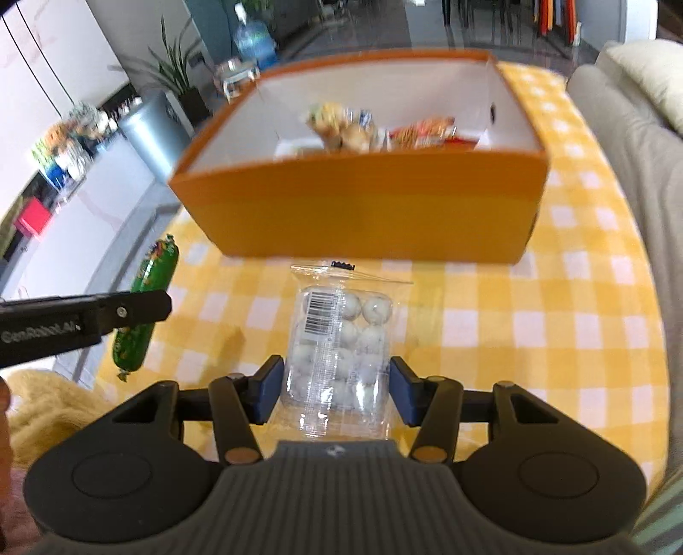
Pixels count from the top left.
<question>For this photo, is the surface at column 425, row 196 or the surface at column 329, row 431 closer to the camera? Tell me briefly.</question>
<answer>Closer: the surface at column 329, row 431</answer>
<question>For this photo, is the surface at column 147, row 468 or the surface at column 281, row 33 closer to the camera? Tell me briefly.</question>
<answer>Closer: the surface at column 147, row 468</answer>
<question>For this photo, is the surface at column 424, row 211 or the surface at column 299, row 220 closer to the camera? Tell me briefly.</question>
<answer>Closer: the surface at column 424, row 211</answer>
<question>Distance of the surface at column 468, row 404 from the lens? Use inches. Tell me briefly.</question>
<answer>That's 3.4 inches.</answer>
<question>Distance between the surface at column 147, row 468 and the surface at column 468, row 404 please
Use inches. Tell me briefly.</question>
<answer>My estimate is 3.4 inches.</answer>
